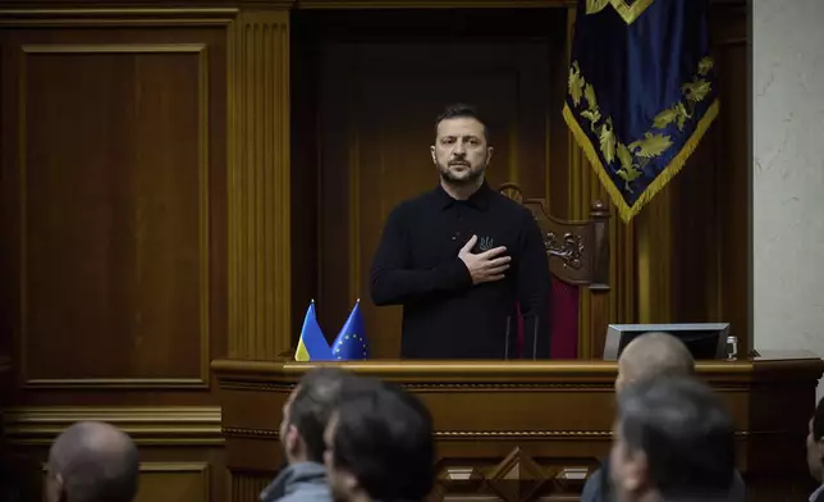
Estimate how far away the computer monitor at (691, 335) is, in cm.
858.6
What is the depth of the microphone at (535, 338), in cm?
917.2
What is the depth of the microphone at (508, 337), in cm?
914.1
